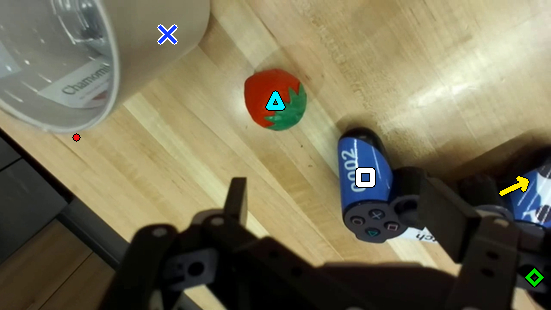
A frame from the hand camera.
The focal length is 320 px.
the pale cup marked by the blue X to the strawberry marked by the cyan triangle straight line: 7.7 centimetres
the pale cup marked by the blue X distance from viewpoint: 17.4 centimetres
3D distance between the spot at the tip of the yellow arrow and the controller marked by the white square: 10.1 centimetres
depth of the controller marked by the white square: 22.9 centimetres
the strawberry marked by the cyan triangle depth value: 21.3 centimetres
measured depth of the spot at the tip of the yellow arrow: 20.7 centimetres
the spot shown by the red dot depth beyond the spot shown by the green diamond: 23.0 centimetres
